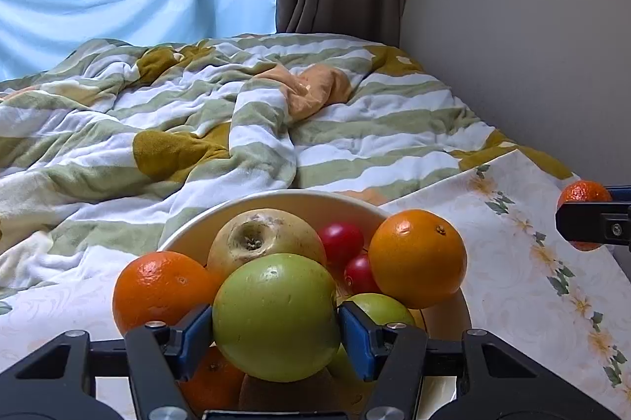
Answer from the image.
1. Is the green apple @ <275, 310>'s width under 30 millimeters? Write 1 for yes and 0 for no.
0
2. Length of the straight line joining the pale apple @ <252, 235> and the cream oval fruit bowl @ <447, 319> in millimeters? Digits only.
127
